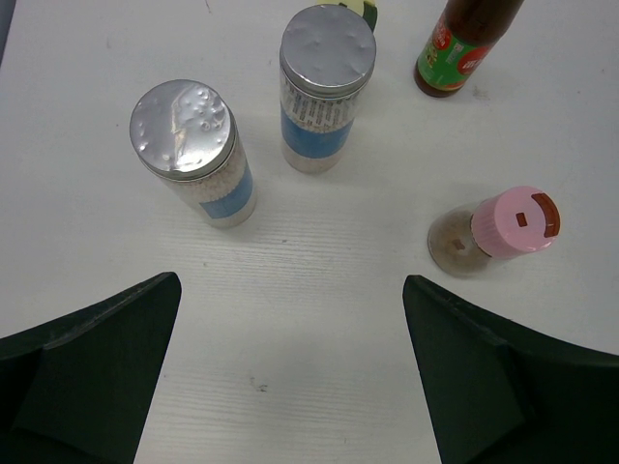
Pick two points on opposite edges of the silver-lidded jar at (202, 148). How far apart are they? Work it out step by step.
Real size ≈ 5.3 cm
Opposite edges: (167, 184), (233, 118)
Size in the image = √((233 - 167)² + (184 - 118)²) = 93 px
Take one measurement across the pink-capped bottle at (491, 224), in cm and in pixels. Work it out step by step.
Real size ≈ 4.4 cm
Opposite edges: (483, 202), (504, 260)
Size in the image = √((504 - 483)² + (260 - 202)²) = 62 px
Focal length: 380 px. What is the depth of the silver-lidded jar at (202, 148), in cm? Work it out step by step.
Depth = focal length × real size / size in the image = 380 × 5.3 / 93 = 21.7 cm
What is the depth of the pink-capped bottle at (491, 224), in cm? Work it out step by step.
Depth = focal length × real size / size in the image = 380 × 4.4 / 62 = 27.0 cm
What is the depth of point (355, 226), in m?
0.354
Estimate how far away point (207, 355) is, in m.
0.328
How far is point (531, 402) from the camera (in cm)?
6.7
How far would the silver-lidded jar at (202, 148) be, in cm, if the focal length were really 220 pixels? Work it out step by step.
Depth = focal length × real size / size in the image = 220 × 5.3 / 93 = 12.5 cm
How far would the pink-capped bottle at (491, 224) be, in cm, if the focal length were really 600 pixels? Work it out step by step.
Depth = focal length × real size / size in the image = 600 × 4.4 / 62 = 42.6 cm
